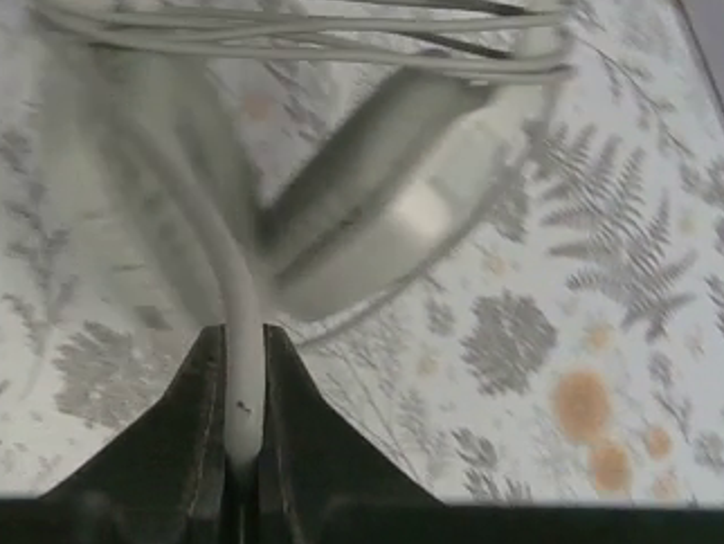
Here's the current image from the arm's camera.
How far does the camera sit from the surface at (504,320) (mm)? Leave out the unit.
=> 521
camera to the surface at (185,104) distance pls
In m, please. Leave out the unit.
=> 0.289
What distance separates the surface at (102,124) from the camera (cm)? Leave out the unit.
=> 26.6
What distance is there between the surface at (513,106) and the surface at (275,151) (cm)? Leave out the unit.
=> 20.0
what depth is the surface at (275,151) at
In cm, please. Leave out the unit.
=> 47.2
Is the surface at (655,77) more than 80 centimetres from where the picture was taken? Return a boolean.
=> false
